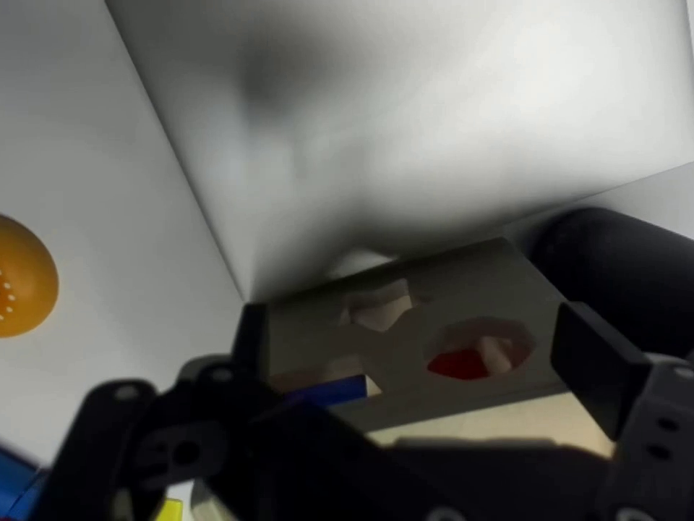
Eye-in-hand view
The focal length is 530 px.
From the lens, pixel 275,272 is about 10.1 inches away.
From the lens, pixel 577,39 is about 8.9 inches away.
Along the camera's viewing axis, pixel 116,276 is 10.6 inches out.
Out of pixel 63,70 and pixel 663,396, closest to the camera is pixel 663,396.
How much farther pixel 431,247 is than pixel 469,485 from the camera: 6.7 inches.
